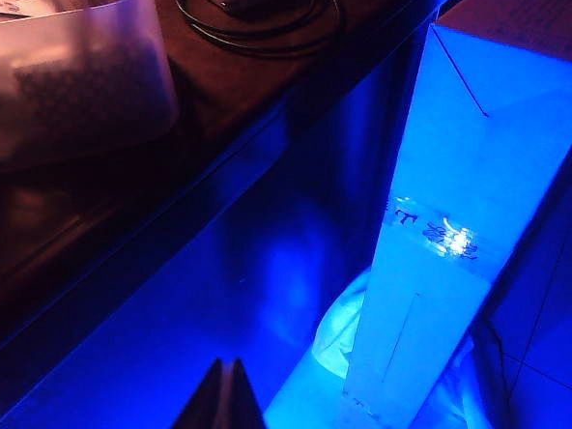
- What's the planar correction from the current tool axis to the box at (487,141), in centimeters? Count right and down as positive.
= 16.9, 5.7
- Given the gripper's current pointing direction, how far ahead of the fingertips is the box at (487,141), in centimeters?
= 24.6
